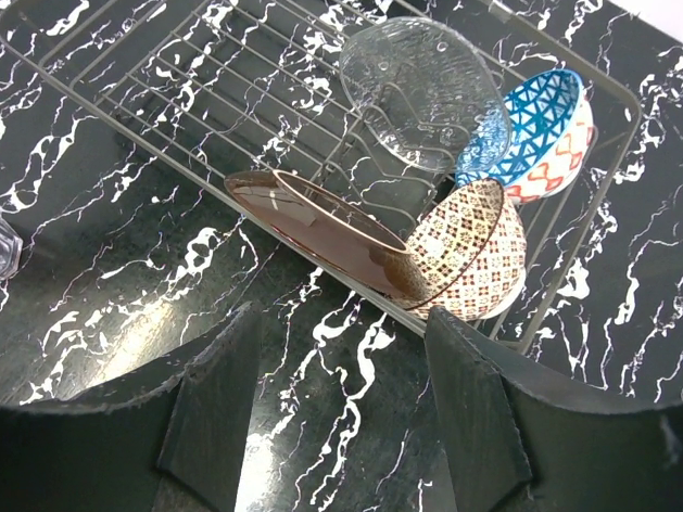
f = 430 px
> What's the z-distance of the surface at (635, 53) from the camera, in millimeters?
Approx. 491 mm.
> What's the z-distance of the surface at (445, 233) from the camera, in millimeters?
Approx. 347 mm.
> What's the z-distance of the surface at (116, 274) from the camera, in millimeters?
Approx. 353 mm.
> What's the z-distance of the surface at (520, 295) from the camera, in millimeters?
Approx. 389 mm.
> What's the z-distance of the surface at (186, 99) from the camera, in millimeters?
Approx. 406 mm.
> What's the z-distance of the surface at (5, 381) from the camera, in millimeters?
Approx. 322 mm.
